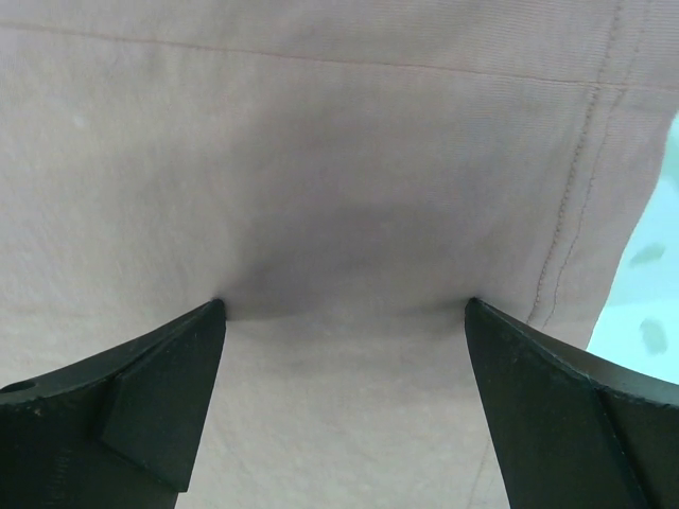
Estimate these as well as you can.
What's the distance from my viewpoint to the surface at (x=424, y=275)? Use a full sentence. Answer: From where the picture was taken, the surface at (x=424, y=275) is about 14.4 cm away.
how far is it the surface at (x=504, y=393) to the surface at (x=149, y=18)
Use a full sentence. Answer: Measured in 3D, the distance from the surface at (x=504, y=393) to the surface at (x=149, y=18) is 13.8 cm.
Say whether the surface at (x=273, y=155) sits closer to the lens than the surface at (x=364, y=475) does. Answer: Yes
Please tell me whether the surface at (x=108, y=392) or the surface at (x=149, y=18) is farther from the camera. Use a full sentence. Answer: From the camera's viewpoint, the farther of the surface at (x=108, y=392) and the surface at (x=149, y=18) is the surface at (x=149, y=18).
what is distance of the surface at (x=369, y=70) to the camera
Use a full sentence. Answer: From the viewpoint of this photo, the surface at (x=369, y=70) is 11.5 cm away.
